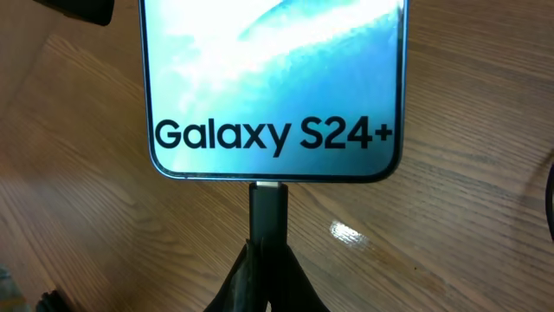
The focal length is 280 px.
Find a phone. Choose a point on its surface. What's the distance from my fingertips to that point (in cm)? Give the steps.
Where the fingertips would meet: at (273, 258), depth ≈ 9.5 cm
Phone: at (273, 87), depth ≈ 7.3 cm
Ahead = object depth - fingertip depth = 7.3 - 9.5 = -2.2 cm
Right of the fingertips ≈ 0.0 cm
Down from the fingertips ≈ -5.2 cm
Distance = √(ahead² + right² + down²) = √((-2.2)² + 0.0² + (-5.2)²) = 5.6 cm
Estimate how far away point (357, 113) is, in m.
0.07
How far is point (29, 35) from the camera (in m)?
0.65
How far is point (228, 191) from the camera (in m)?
0.38
